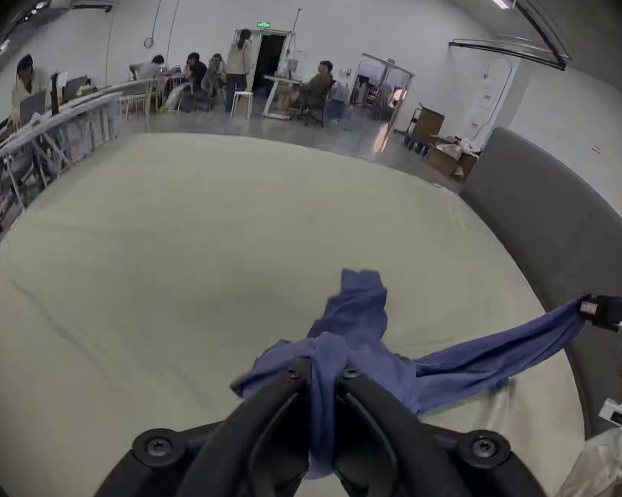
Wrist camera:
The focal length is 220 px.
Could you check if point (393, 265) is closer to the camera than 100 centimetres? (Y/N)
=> Y
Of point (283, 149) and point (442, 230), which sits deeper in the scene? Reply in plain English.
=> Of the two, point (283, 149) and point (442, 230), the farther is point (283, 149).
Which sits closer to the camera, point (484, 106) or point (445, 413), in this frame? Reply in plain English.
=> Of point (484, 106) and point (445, 413), the shallower in depth is point (445, 413).
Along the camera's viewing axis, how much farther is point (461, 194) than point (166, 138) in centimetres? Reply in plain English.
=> In this image, point (461, 194) is behind point (166, 138) by roughly 31.3 centimetres.
